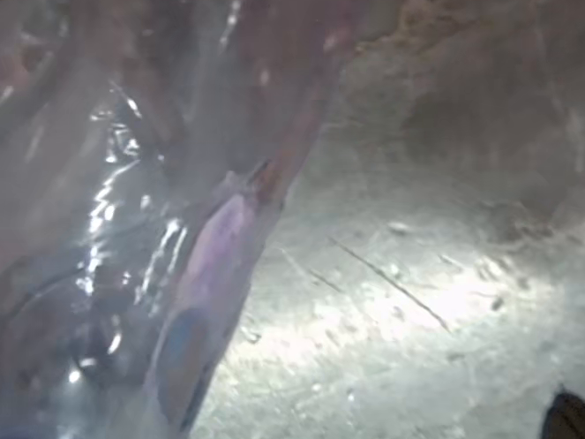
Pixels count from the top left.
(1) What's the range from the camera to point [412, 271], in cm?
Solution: Roughly 13.6 cm from the viewpoint.
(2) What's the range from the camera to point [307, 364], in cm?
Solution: Roughly 15.1 cm from the viewpoint.
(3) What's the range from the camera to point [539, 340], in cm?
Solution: Roughly 13.7 cm from the viewpoint.
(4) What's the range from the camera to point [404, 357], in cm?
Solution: Roughly 14.5 cm from the viewpoint.
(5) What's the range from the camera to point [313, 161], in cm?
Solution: Roughly 12.8 cm from the viewpoint.
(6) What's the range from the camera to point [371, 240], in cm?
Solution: Roughly 13.4 cm from the viewpoint.
